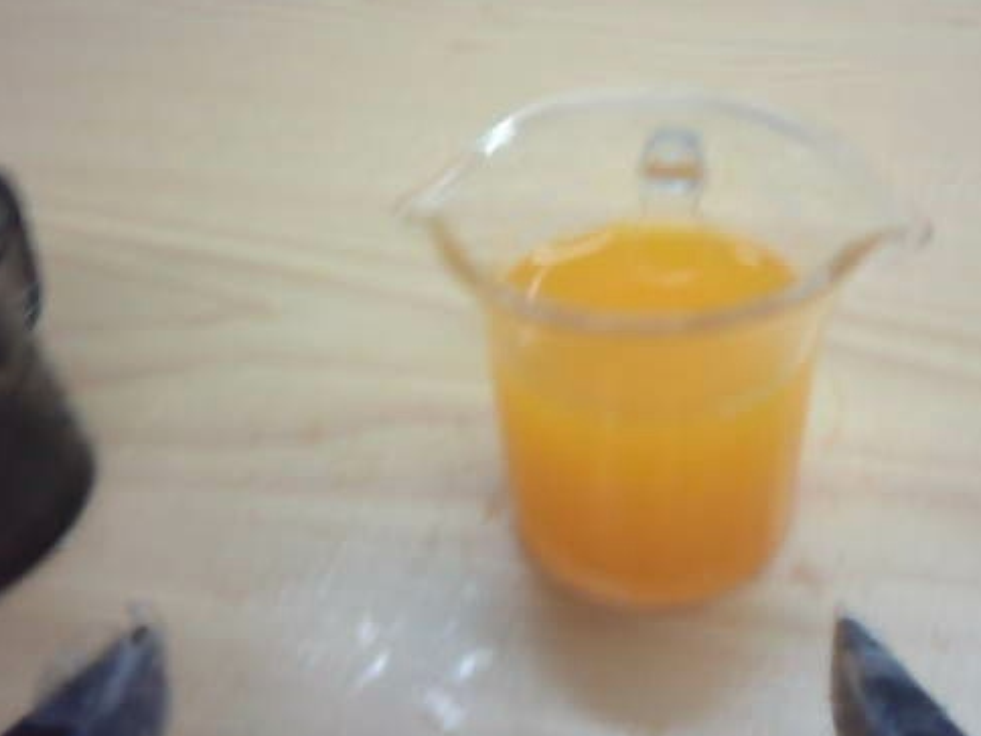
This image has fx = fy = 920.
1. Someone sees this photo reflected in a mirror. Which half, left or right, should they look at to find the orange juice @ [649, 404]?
left
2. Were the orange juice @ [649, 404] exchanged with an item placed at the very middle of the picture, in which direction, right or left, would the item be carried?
right
